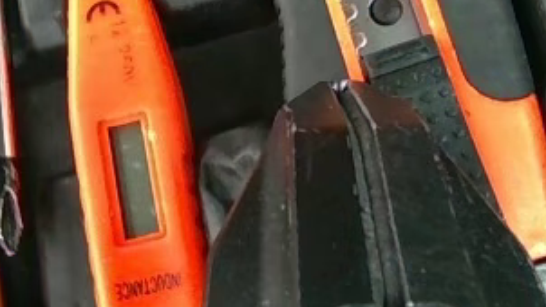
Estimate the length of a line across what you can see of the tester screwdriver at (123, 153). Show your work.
Physical size: about 1.7 cm
Endpoints: (76, 160), (191, 144)
Apparent size = sqrt((191 - 76)^2 + (160 - 144)^2) = 116 px
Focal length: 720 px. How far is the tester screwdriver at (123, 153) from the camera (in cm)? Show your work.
Distance from the camera = focal length * physical size / apparent size = 720 * 1.7 / 116 = 10.6 cm
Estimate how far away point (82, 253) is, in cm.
11.0
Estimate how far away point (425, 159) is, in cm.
7.7
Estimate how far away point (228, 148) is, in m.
0.107
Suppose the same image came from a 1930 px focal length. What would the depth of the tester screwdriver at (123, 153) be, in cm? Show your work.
Distance from the camera = focal length * physical size / apparent size = 1930 * 1.7 / 116 = 28.3 cm
